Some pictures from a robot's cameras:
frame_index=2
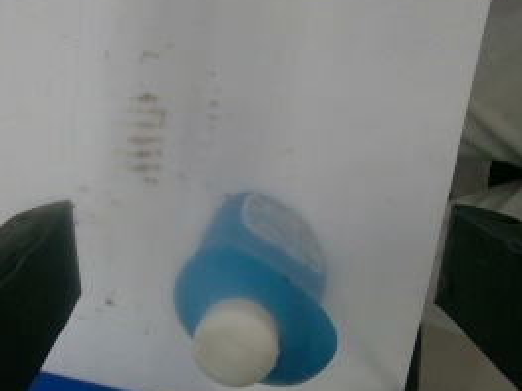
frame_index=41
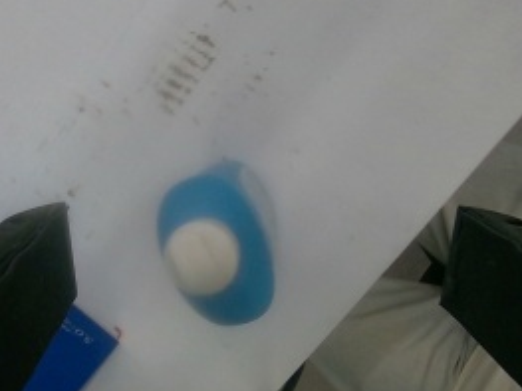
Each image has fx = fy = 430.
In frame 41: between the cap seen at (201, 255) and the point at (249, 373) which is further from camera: The point at (249, 373)
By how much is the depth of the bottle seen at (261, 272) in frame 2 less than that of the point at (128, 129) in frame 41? 7.0 in
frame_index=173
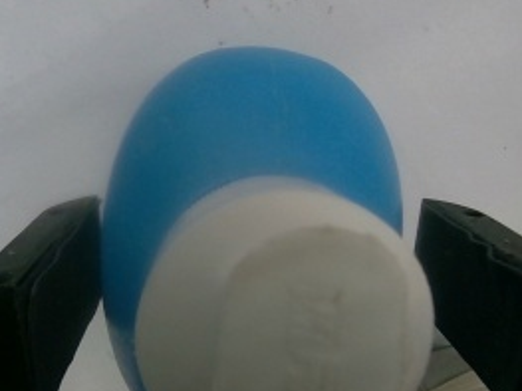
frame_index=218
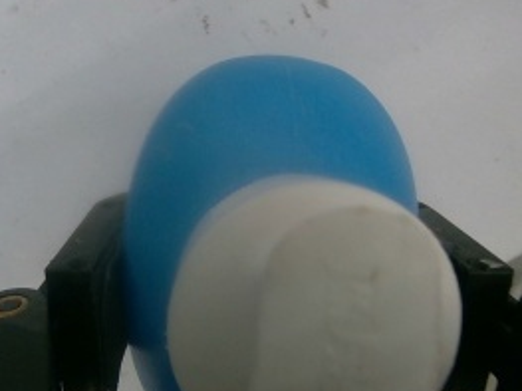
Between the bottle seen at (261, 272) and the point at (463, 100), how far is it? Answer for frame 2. Roughly 8.7 in
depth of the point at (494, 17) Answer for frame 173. Roughly 9.3 in
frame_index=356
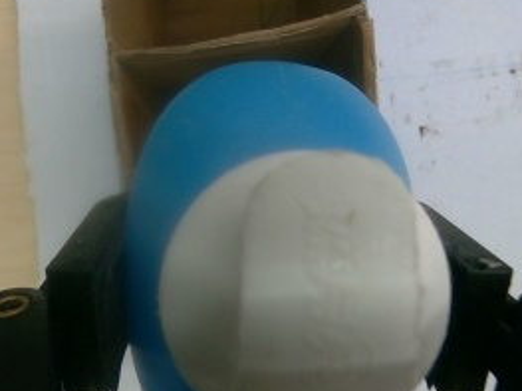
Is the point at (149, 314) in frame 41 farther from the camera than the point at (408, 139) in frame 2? Yep
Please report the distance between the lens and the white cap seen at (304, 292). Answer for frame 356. Roughly 2.3 in
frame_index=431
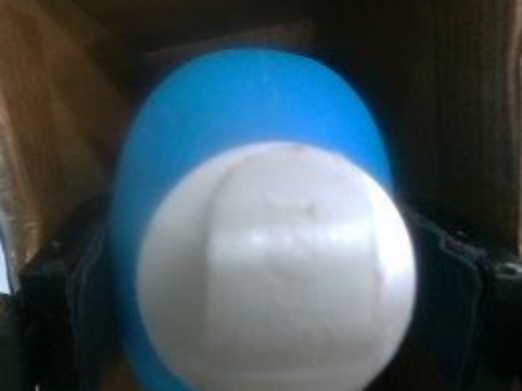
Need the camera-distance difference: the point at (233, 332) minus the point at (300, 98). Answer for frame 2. Roughly -6.7 in
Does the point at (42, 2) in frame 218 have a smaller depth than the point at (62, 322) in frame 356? Nope
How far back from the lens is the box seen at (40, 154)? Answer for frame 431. Roughly 3.6 in
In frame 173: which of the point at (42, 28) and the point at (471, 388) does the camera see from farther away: The point at (471, 388)
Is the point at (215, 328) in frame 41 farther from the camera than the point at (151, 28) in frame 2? Yep
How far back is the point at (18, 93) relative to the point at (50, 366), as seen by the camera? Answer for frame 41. Roughly 2.3 in
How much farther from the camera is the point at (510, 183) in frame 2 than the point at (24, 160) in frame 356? 8.0 in
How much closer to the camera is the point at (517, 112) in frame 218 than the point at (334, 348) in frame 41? 10.9 in
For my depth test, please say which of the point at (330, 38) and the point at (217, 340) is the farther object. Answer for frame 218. The point at (330, 38)
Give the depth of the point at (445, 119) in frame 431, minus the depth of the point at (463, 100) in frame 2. -8.6 in
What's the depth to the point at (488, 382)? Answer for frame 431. Roughly 2.9 in
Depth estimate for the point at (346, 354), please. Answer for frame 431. Roughly 2.4 in
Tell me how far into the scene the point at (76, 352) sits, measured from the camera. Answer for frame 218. Roughly 2.8 in
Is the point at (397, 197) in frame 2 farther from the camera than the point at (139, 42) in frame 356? Yep
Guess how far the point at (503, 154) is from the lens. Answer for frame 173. Roughly 9.9 in
